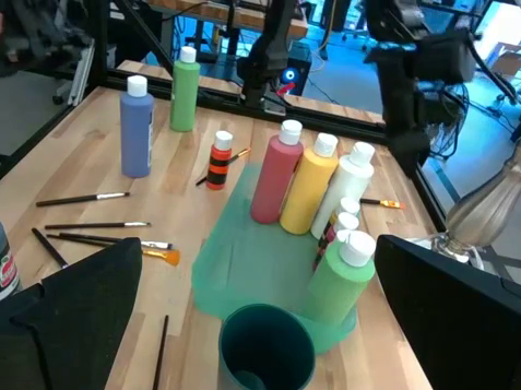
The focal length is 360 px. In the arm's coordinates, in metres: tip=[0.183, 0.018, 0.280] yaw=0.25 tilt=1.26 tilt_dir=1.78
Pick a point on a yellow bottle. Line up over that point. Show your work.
Yellow bottle: pixel (317, 165)
Spot straight below the gripper: below the picture
Error right in the picture: about 0.122 m
Error up in the picture: about 0.319 m
Picture right, in the arm's axes = (cos(yaw), sin(yaw)) = (cos(0.25), sin(0.25)) = (0.969, 0.247)
Picture up, in the arm's axes = (-sin(yaw), cos(yaw)) = (-0.247, 0.969)
Move = error right * picture right + error up * picture up = 0.122 * (0.969, 0.247) + 0.319 * (-0.247, 0.969) = (0.039, 0.339) m
New position = tip + move = (0.183, 0.018) + (0.039, 0.339) = (0.222, 0.357) m
Length of the move = sqrt(0.039^2 + 0.339^2) = 0.341 m
Already lined up (within 0.02 m)? 0.341 >= 0.02, so no
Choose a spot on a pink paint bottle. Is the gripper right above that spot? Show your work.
Pink paint bottle: pixel (285, 149)
Spot straight below the gripper: below the picture
Error right in the picture: about 0.079 m
Error up in the picture: about 0.336 m
Picture right, in the arm's axes = (cos(yaw), sin(yaw)) = (cos(0.25), sin(0.25)) = (0.969, 0.247)
Picture up, in the arm's axes = (-sin(yaw), cos(yaw)) = (-0.247, 0.969)
Move = error right * picture right + error up * picture up = 0.079 * (0.969, 0.247) + 0.336 * (-0.247, 0.969) = (-0.006, 0.345) m
New position = tip + move = (0.183, 0.018) + (-0.006, 0.345) = (0.177, 0.363) m
Length of the move = sqrt((-0.006)^2 + 0.345^2) = 0.345 m
Lined up (within 0.02 m)? 0.345 >= 0.02, so no
